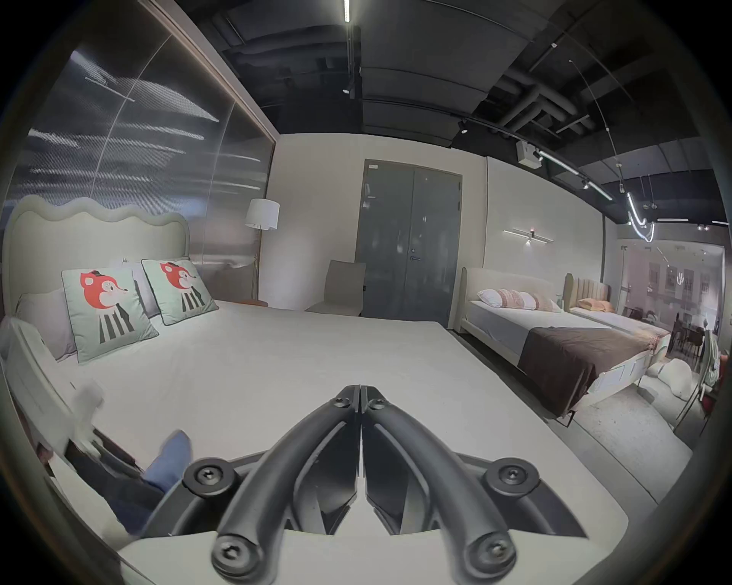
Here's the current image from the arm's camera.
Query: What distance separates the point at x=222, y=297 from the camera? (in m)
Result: Around 2.02 m.
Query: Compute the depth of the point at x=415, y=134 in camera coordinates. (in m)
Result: It's about 2.49 m away.
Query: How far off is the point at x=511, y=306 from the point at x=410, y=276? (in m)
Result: Estimated: 1.42 m.
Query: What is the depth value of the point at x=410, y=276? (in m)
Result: Depth: 2.95 m.
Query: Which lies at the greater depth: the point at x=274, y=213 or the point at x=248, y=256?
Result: The point at x=248, y=256 is further away.
